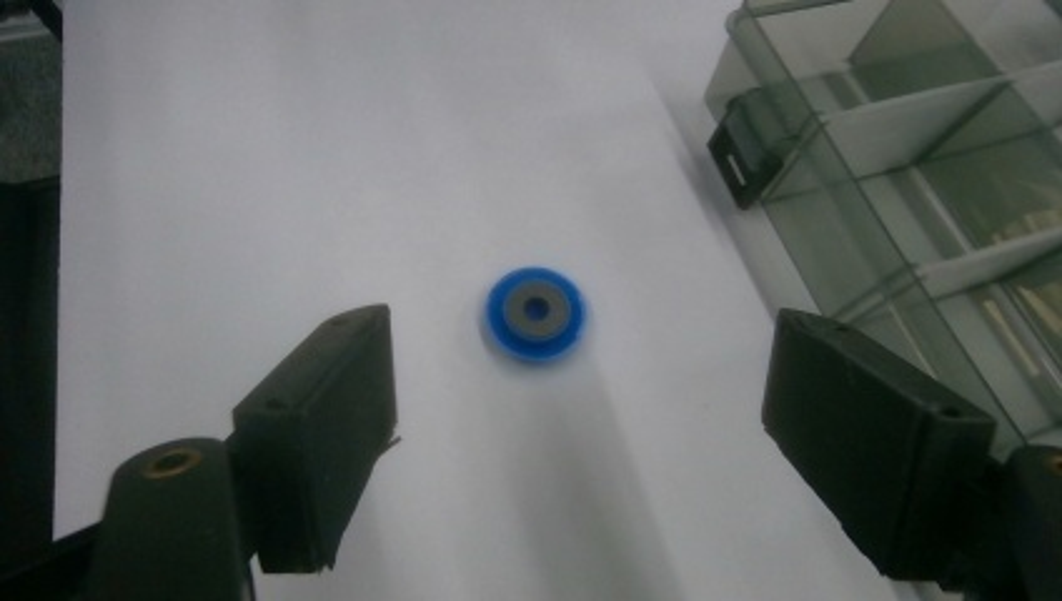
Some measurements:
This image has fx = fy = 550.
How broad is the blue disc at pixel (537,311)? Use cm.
2.8
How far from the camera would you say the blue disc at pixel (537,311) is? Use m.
0.160
